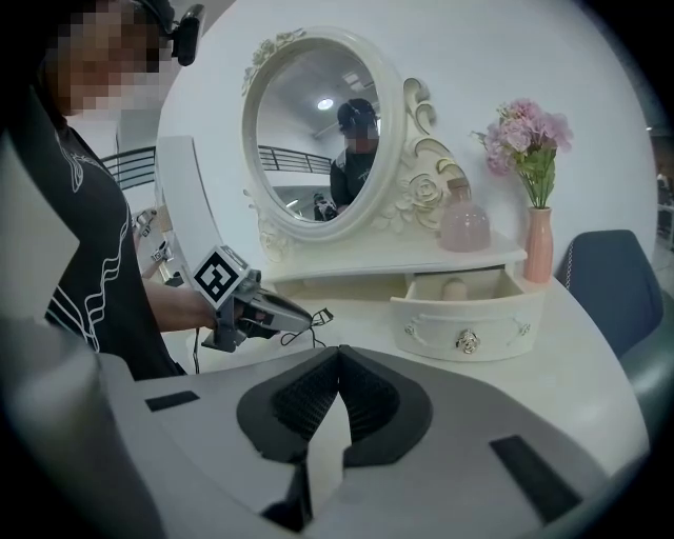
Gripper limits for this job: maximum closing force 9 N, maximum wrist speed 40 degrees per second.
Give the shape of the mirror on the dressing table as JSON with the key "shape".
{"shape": "oval"}
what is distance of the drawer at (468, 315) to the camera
Estimated at 0.127 m.
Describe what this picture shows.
A person in a dark top works with a hand-held gripper at a white dressing table that has a mirror, an open drawer and a vase of flowers, seen from above another gripper's jaws.
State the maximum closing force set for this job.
The maximum closing force is 9 N.
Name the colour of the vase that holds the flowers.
The vase is pink.
